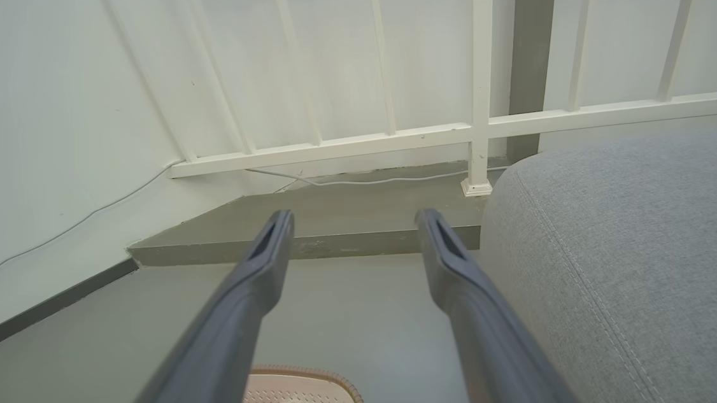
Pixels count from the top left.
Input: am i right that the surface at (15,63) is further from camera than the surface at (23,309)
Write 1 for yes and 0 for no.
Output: 0
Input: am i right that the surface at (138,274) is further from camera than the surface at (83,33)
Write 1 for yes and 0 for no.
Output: 1
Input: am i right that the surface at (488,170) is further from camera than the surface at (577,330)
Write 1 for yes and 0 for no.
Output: 1
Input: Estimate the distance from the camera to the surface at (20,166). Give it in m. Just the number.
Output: 0.655
